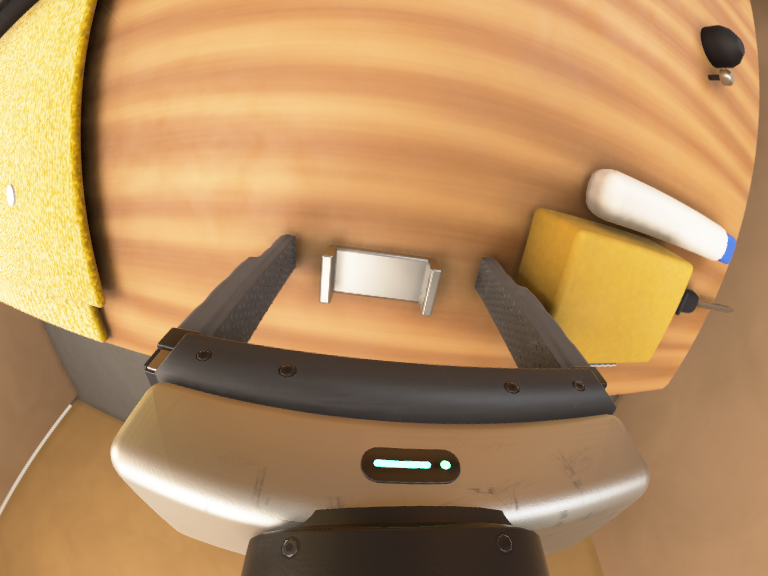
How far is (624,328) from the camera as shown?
163 millimetres

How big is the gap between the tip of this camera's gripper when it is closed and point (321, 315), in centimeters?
6.7

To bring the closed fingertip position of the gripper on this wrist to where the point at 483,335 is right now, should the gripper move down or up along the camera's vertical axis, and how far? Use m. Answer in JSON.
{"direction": "down", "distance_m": 0.057}

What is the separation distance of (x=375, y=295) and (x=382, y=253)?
31 mm

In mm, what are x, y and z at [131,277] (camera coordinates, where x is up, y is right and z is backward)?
(10, -233, -213)

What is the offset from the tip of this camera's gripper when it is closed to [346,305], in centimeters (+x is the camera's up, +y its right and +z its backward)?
(-3.1, -3.1, -1.6)

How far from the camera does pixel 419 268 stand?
20.3cm

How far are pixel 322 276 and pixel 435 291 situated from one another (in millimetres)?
72

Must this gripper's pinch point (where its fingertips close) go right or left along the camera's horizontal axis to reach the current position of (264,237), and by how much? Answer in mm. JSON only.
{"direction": "left", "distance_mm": 86}

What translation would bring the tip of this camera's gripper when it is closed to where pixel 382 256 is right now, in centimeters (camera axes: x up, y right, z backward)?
(0.2, -0.4, 0.8)

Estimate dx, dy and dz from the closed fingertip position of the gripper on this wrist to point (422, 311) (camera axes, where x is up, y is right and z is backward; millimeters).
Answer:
(-34, 22, 7)

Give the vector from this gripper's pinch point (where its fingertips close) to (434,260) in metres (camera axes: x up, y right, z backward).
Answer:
(0.000, 0.030, 0.007)

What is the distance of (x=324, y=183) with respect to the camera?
18.3 cm

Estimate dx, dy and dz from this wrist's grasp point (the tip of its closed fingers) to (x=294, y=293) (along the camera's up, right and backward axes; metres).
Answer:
(-0.022, -0.069, -0.012)

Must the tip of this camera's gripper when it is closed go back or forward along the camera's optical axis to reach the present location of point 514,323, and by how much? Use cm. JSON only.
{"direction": "back", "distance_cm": 6.2}

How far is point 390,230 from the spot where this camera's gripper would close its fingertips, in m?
0.022

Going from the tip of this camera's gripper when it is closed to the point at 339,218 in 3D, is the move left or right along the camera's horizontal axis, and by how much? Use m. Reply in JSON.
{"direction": "left", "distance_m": 0.032}

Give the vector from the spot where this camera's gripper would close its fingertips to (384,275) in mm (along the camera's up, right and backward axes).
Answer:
(-10, -3, 2)

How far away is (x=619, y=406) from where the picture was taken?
1302 millimetres

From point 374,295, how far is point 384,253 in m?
0.032
